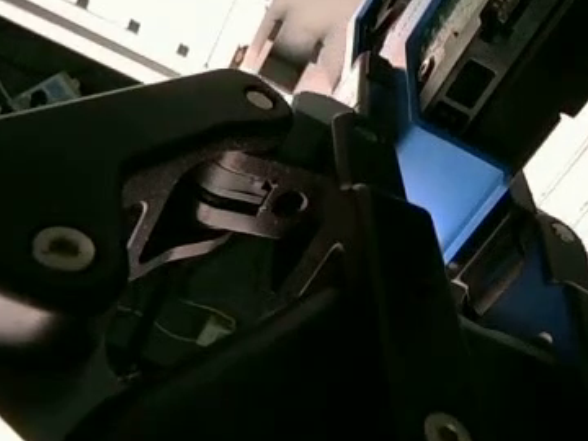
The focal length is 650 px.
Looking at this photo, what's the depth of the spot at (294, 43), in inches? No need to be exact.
19 in
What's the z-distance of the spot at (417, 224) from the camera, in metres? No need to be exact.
0.09 m
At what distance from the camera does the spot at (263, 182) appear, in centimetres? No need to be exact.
11 cm
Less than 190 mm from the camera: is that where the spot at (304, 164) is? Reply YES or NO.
YES
